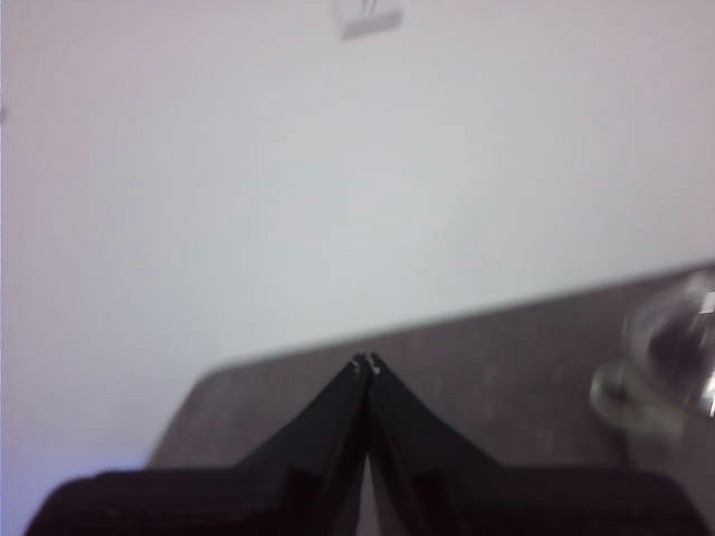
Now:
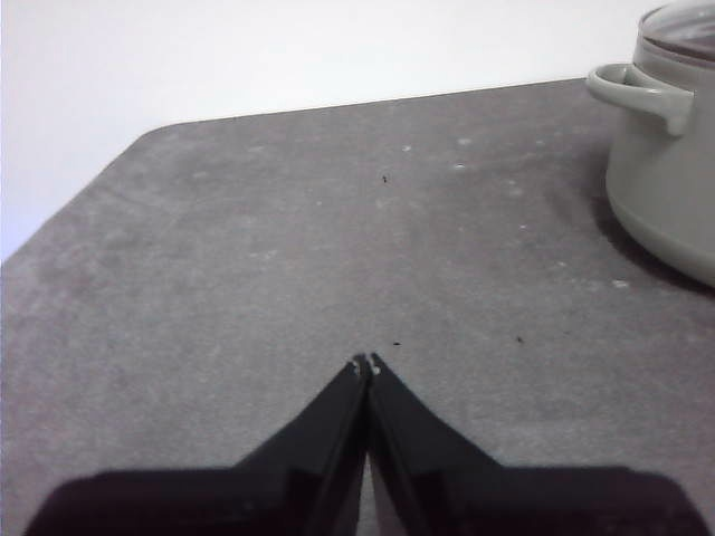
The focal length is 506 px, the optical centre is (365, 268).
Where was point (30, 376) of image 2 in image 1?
out of view
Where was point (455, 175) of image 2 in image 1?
[486, 429]
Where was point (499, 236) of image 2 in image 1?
hidden
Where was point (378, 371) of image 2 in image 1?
on the gripper
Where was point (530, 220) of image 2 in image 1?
hidden
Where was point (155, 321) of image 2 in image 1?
out of view
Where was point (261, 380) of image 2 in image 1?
out of view
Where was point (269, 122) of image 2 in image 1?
[309, 365]
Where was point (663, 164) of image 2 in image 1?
[667, 463]
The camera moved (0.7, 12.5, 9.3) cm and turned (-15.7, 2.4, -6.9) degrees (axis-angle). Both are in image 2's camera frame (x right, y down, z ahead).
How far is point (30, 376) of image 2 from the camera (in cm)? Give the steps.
Same point in image 1: out of view, so can't triangulate
Depth by eye ~ 33.0 cm
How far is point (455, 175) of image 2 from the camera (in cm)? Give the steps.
Same point in image 1: (486, 429)
Lens distortion: small
With the camera's turn undone = (486, 429) rotated by (15.7, -2.4, 6.9) degrees = (447, 296)
Parallax in y = 296 - 175 = 121 px
Pixels from centre = 296 - 268 = 28 px
Depth = (focal length * move down - pixels from centre * move ahead) / parallax = (506 * 12.5 - 28 * 9.3) / 121 = (6325 - 260.4) / 121 = 6064.6 / 121 = 50.1 cm
